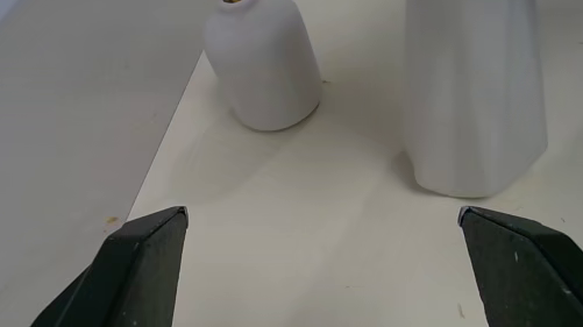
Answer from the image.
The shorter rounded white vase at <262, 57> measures 73 mm across.
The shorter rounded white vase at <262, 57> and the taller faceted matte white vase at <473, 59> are 147 mm apart.
